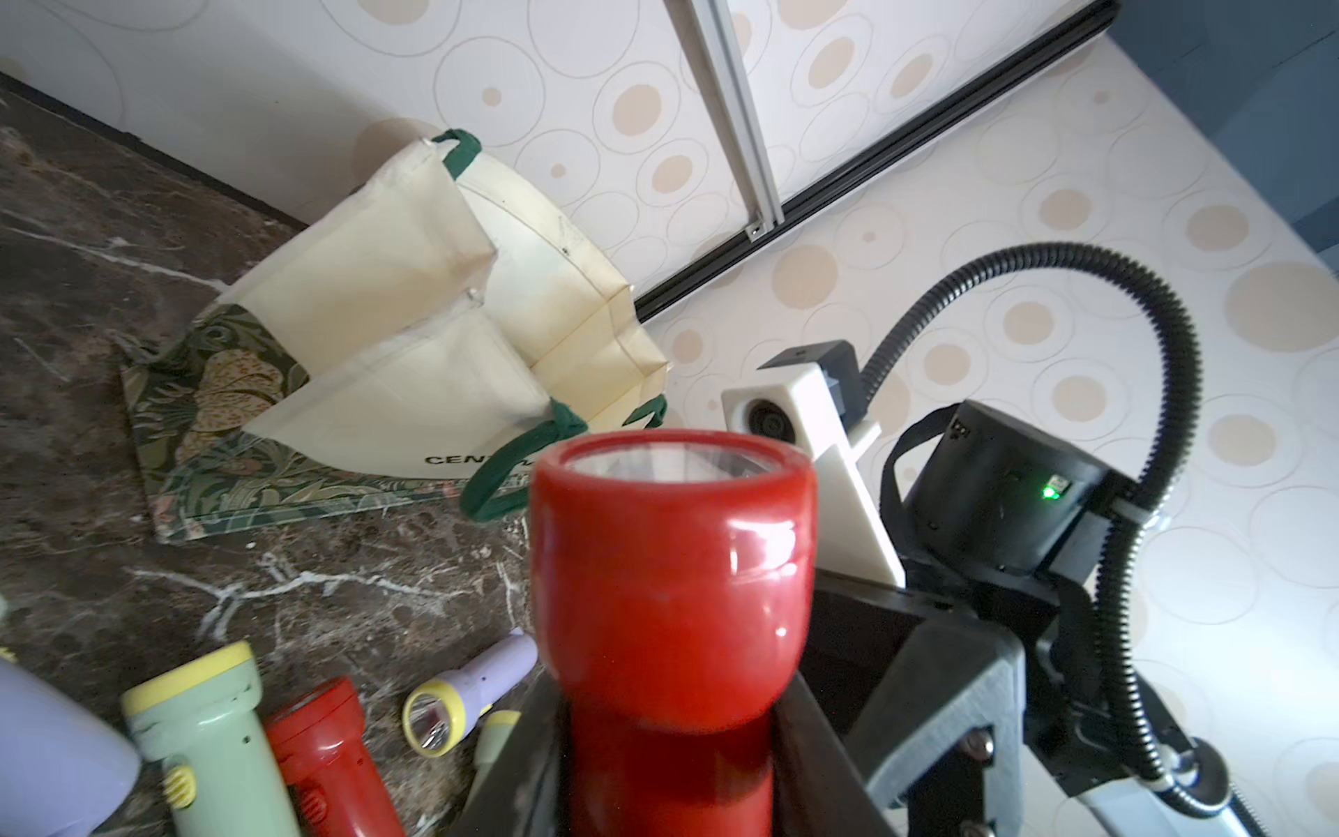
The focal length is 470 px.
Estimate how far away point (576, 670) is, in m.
0.062
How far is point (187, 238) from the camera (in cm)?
34.7
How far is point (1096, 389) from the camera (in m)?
0.612
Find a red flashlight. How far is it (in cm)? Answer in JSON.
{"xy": [671, 518], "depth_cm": 5.6}
